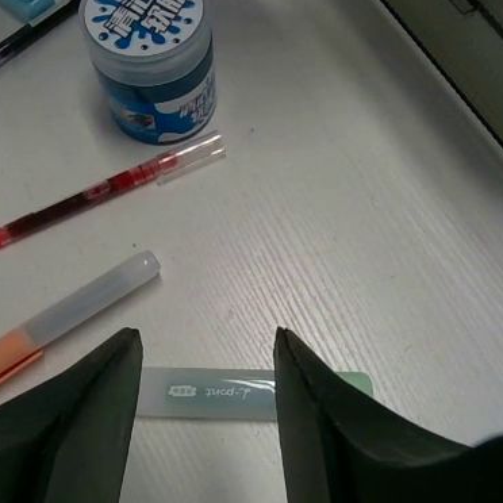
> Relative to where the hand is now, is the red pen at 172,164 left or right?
left
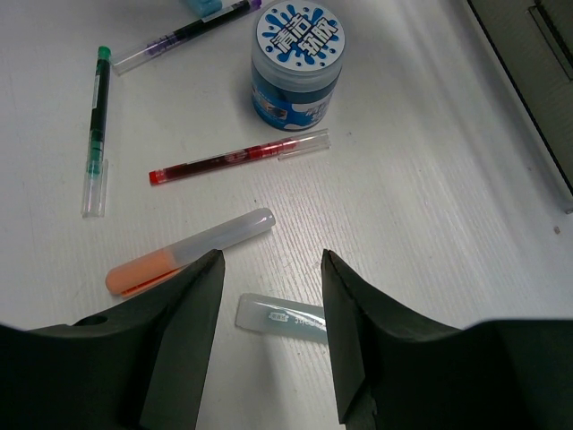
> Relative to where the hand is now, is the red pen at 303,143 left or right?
right
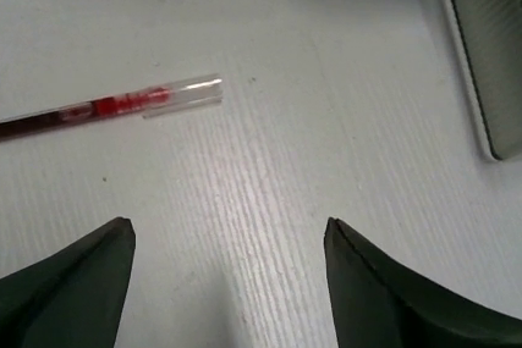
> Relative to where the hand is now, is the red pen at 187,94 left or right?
left
